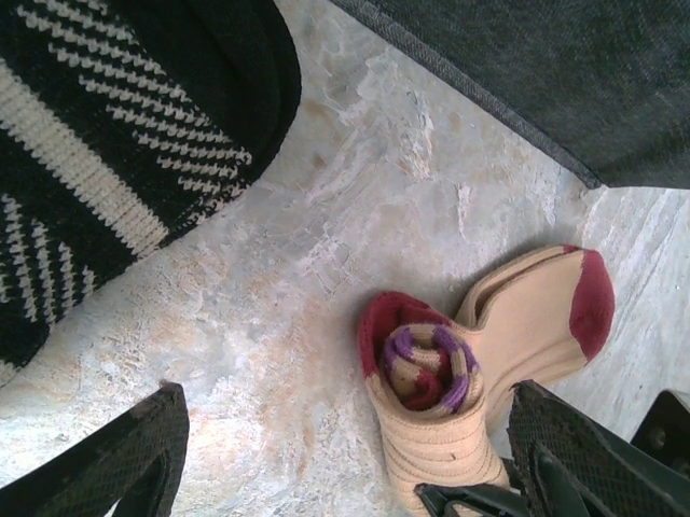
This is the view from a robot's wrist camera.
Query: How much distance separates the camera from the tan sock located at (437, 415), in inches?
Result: 5.7 inches
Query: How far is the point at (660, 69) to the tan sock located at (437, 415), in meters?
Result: 0.134 meters
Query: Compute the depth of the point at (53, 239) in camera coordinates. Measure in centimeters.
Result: 9.6 centimeters
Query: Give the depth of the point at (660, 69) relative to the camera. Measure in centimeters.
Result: 13.4 centimeters
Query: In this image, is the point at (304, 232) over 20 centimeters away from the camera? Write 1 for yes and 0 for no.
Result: 0
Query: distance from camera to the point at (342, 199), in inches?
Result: 6.1 inches
